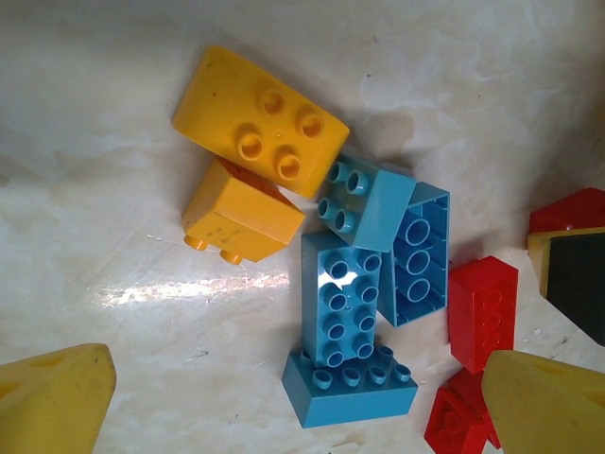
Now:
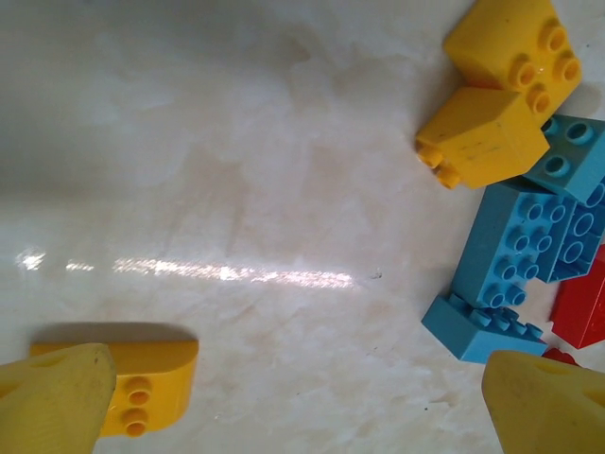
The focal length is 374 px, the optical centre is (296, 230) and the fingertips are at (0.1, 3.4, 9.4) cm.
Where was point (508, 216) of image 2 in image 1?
[316, 275]
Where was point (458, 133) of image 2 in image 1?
[195, 222]
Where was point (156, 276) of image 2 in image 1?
out of view
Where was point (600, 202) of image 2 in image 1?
[431, 235]
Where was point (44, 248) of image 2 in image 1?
out of view
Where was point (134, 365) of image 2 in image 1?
out of view
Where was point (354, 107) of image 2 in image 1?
[89, 210]
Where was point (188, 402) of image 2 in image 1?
out of view
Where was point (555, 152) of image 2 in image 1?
[340, 206]
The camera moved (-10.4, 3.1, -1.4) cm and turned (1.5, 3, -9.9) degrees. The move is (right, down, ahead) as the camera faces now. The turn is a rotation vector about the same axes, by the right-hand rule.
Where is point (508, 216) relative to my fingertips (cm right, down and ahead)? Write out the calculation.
Match in image 1: (316, 275)
Lens distortion: small
Corrected for the turn = (316, 275) rotated by (-1.5, -3, 9.9) degrees = (288, 286)
Shift in x = 288 - 508 = -220 px
Pixels from centre = 288 - 296 = -8 px
Depth = (focal length · move right - pixels from centre · move ahead) / shift = (374 · (-10.4) - (-8) · (-1.4)) / (-220) = (-3889.6 - 11.2) / (-220) = -3900.8 / (-220) = 17.7 cm
Right of the camera ≈ 10.2 cm
Down from the camera ≈ -0.7 cm
From the fingertips = (right, down, depth) - fingertips = (10.2, -0.7, 17.7) - (0.1, 3.4, 9.4) = (10.1, -4.1, 8.3) cm
Between the fingers? no
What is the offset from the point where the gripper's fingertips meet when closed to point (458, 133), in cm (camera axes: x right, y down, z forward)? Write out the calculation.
Match in image 1: (195, 222)
Lens distortion: small
Corrected for the turn = (195, 222) rotated by (-1.5, -3, 9.9) degrees = (176, 212)
Shift in x = 176 - 458 = -282 px
Pixels from centre = 176 - 296 = -120 px
Depth = (focal length · move right - pixels from centre · move ahead) / shift = (374 · (-10.4) - (-120) · (-1.4)) / (-282) = (-3889.6 - 168) / (-282) = -4057.6 / (-282) = 14.4 cm
Right of the camera = (x - centre x) · depth / focal length = (458 - 296) · 14.4 / 374 = 6.2 cm
Down from the camera = (y - centre y) · depth / focal length = (133 - 230) · 14.4 / 374 = -3.7 cm
From the fingertips = (right, down, depth) - fingertips = (6.2, -3.7, 14.4) - (0.1, 3.4, 9.4) = (6.1, -7.1, 5.0) cm
Between the fingers? no
